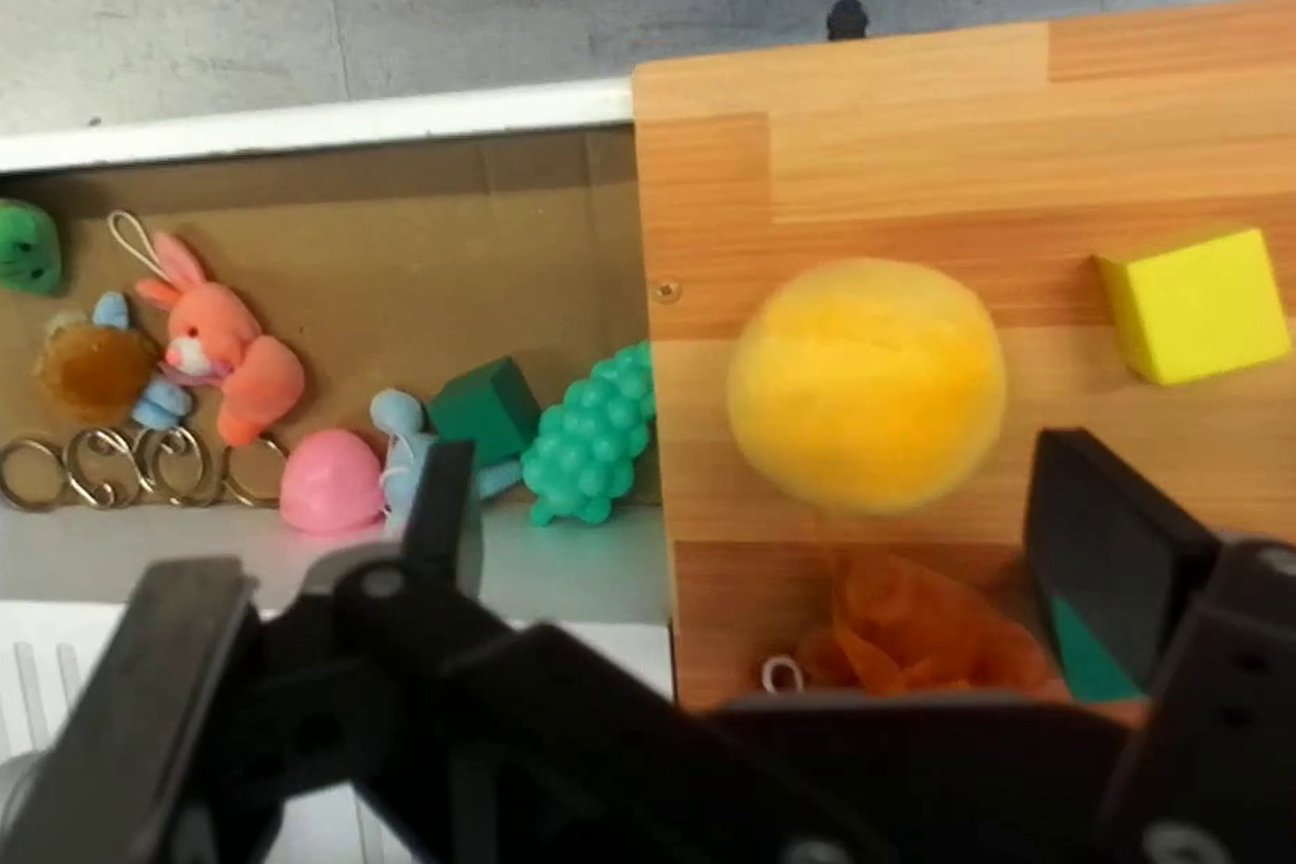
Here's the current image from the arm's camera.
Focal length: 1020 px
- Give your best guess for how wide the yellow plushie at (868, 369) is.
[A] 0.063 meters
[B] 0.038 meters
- [A] 0.063 meters
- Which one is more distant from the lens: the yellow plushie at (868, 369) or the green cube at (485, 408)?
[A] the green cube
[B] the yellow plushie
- [A] the green cube
